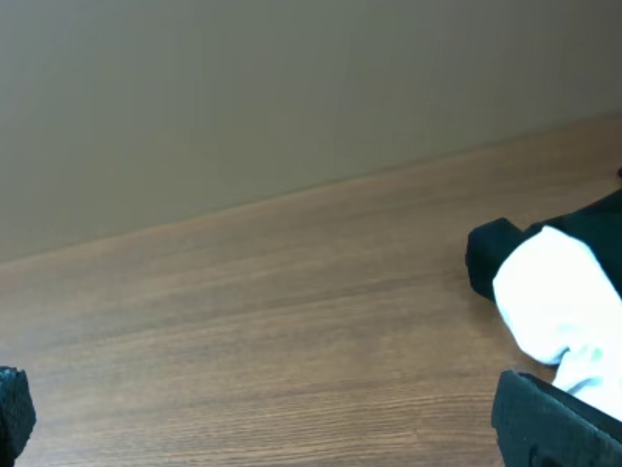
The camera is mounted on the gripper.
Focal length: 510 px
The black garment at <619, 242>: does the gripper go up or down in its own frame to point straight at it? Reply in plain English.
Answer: For pointing at the black garment at <619, 242>, the required vertical shift in the tool frame is down.
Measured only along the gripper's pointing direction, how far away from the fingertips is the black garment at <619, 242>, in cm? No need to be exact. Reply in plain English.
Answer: Depth-wise, along the approach, the black garment at <619, 242> lies in front of the fingers by 23 cm.
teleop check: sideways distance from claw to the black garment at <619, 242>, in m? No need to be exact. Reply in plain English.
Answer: The left-right offset of the black garment at <619, 242> with respect to the end effector is 0.24 m right.
